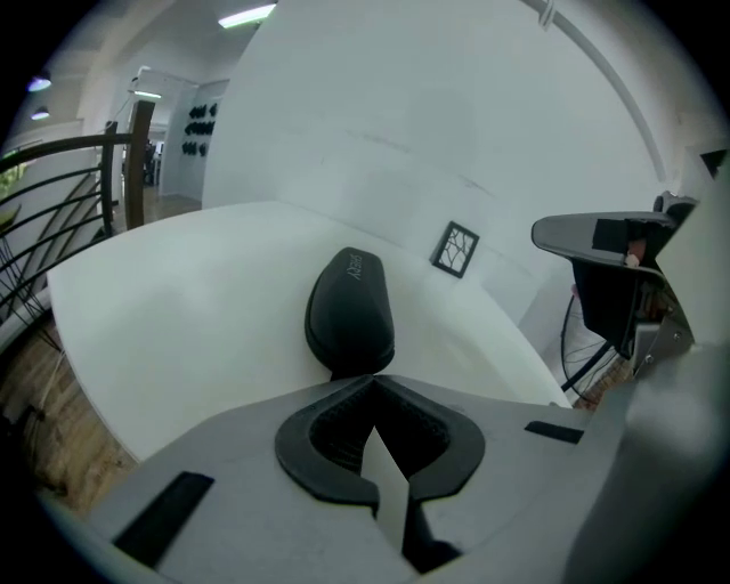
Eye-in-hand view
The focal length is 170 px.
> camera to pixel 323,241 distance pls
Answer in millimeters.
Roughly 354 millimeters
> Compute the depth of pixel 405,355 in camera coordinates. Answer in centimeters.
Roughly 17.8 centimeters
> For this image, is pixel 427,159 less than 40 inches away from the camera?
Yes
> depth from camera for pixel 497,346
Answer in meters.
Roughly 0.262 meters
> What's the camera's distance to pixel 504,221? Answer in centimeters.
Roughly 46.7 centimeters
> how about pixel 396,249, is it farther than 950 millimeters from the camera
No
